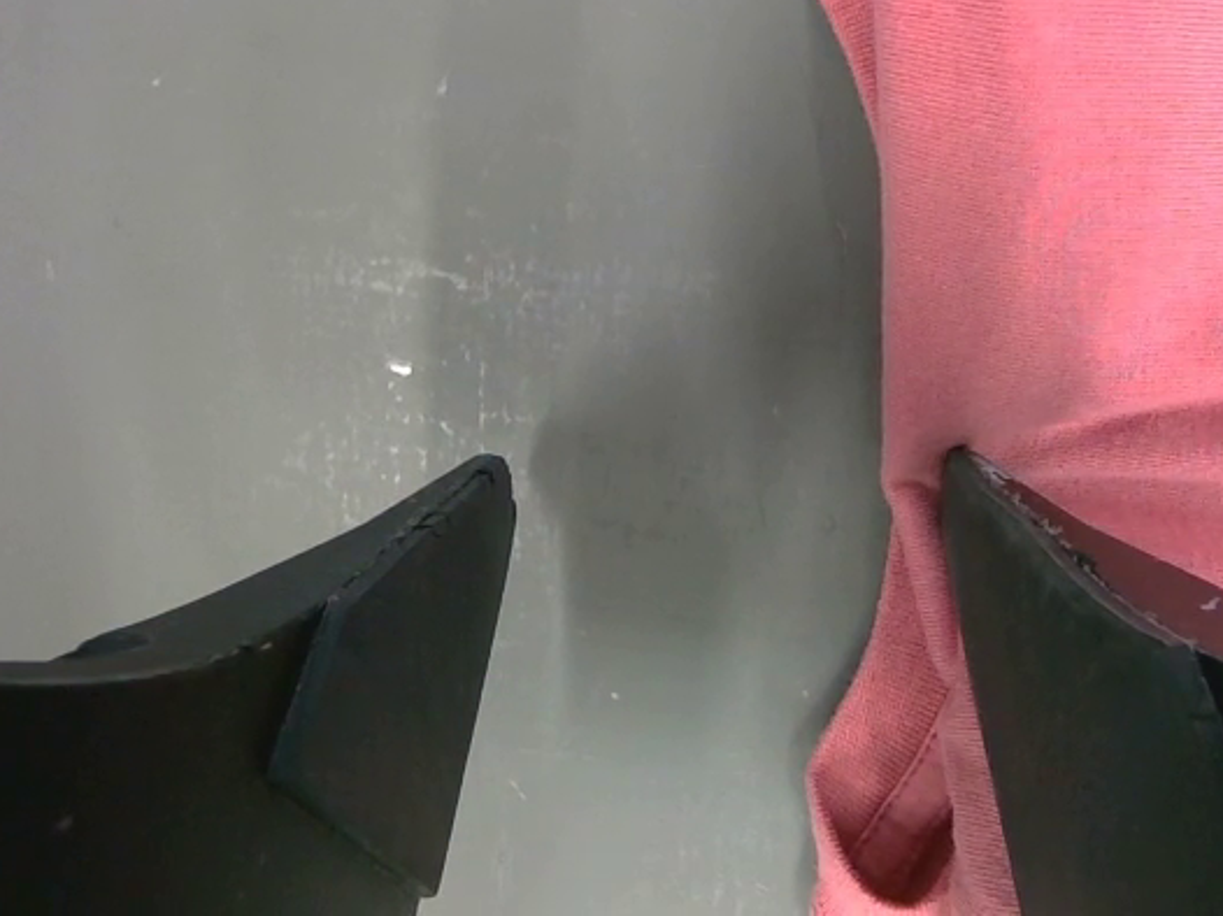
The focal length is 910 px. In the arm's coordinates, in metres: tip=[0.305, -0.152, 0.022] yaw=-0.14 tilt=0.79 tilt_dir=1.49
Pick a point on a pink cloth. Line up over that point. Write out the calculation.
Pink cloth: pixel (1147, 31)
Going straight down, the gripper lands at: (725, 467)
Offset right in the picture ≈ 0.063 m
Offset up in the picture ≈ 0.067 m
Picture right, in the arm's axes = (cos(yaw), sin(yaw)) = (cos(-0.14), sin(-0.14)) = (0.990, -0.140)
Picture up, in the arm's axes = (-sin(yaw), cos(yaw)) = (0.140, 0.990)
Move = offset right × picture right + offset up × picture up = 0.063 × (0.990, -0.140) + 0.067 × (0.140, 0.990) = (0.072, 0.058) m
Goal = tip + move = (0.305, -0.152) + (0.072, 0.058) = (0.377, -0.094) m
Length of the move = √(0.072² + 0.058²) = 0.092 m
Lined up before the move (within 0.02 m)? 0.092 ≥ 0.02, so no
